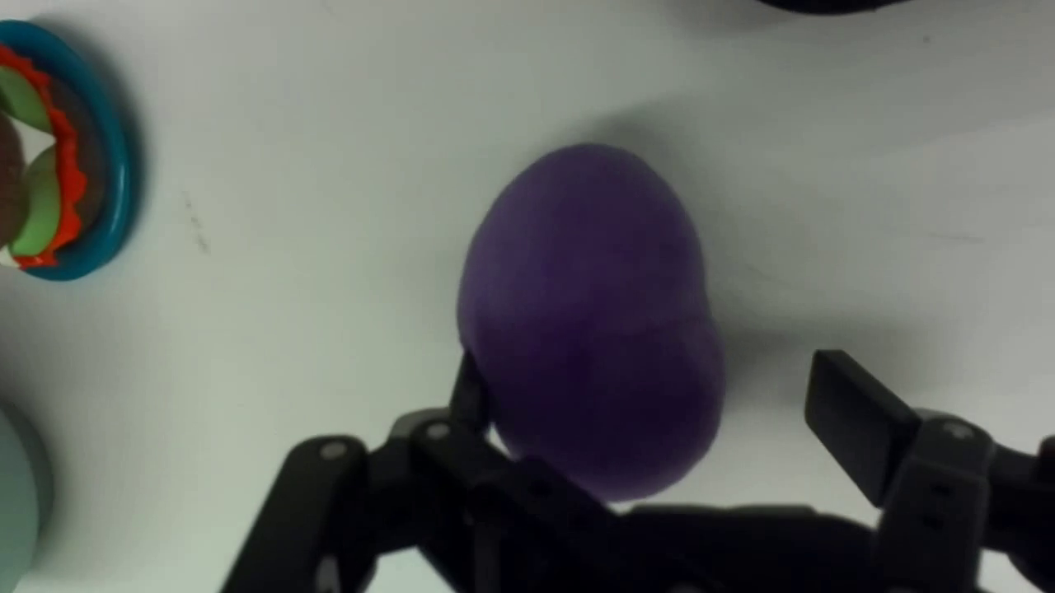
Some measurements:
**Question:** Tell me if the purple plush toy would slide into a 12 centimeters opening without touching the sides. Reply YES or NO.
**Answer:** YES.

